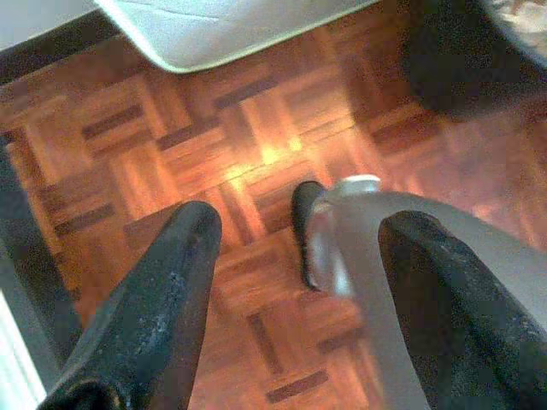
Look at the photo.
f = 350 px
(1) Camera distance of the spot at x=67, y=88, in metres?
Solution: approx. 0.640 meters
(2) Between the spot at x=466, y=137 and the spot at x=67, y=88, how far is it, in metres?
Solution: approx. 0.745 meters
(3) From this vantage point, how far off is the spot at x=466, y=137, in metres?
Solution: approx. 0.612 meters
(4) Let me know the depth of the spot at x=49, y=309. [metres]
Solution: approx. 0.587 meters
(5) distance from camera to the spot at x=401, y=111, in metres?
Solution: approx. 0.620 meters
(6) How far apart, point to point, are the spot at x=412, y=154 and the spot at x=401, y=111, in metres?
Solution: approx. 0.081 meters
(7) How far does the camera sit from the spot at x=102, y=41, in metres?
Solution: approx. 0.633 meters
